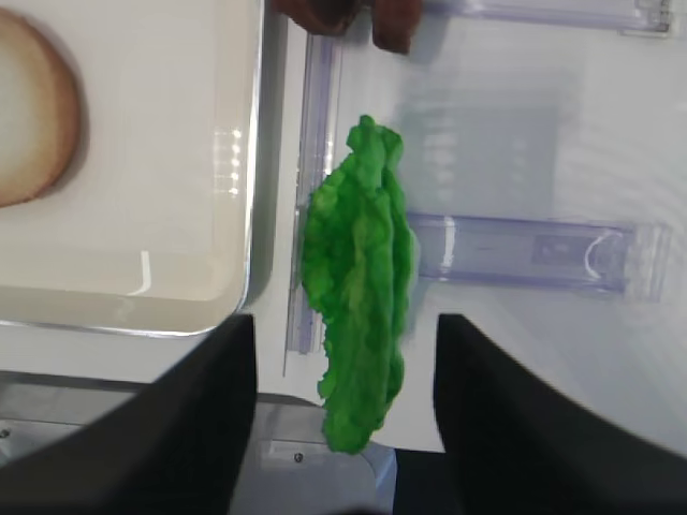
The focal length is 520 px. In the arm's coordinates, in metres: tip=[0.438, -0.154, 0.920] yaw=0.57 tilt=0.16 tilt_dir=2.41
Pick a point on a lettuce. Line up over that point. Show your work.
Lettuce: pixel (360, 291)
Where the gripper would land: (350, 286)
Offset right in the image ~ 0.004 m
Offset up in the image ~ -0.001 m
Image right, in the arm's axes = (cos(yaw), sin(yaw)) = (cos(0.57), sin(0.57)) = (0.842, 0.540)
Image up, in the arm's axes = (-sin(yaw), cos(yaw)) = (-0.540, 0.842)
Move = offset right * image right + offset up * image up = 0.004 * (0.842, 0.540) + (-0.001) * (-0.540, 0.842) = (0.004, 0.001) m
Target = tip + move = (0.438, -0.154) + (0.004, 0.001) = (0.442, -0.153) m
Distance to move = sqrt(0.004**2 + 0.001**2) = 0.004 m
Already lined up (within 0.02 m)? 0.004 < 0.02, so yes
